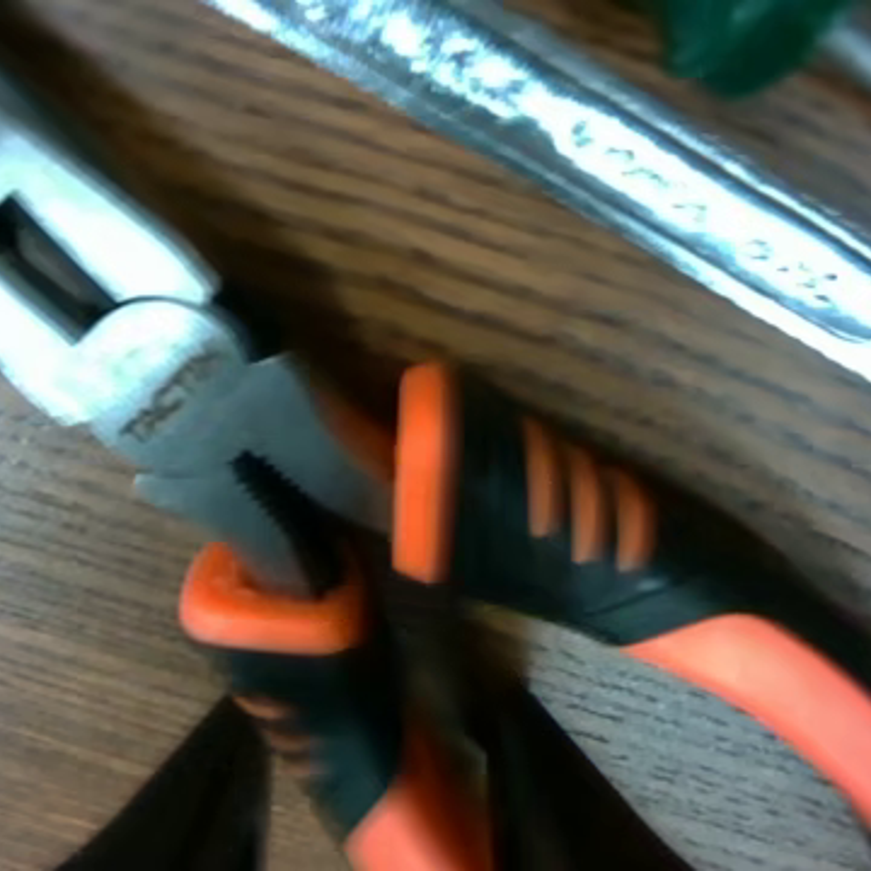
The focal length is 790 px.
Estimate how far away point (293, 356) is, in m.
0.068
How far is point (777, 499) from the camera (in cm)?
8.1
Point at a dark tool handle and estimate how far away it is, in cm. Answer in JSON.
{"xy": [303, 652], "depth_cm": 7.0}
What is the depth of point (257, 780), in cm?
8.6
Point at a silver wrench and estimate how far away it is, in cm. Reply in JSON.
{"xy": [453, 59], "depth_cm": 6.3}
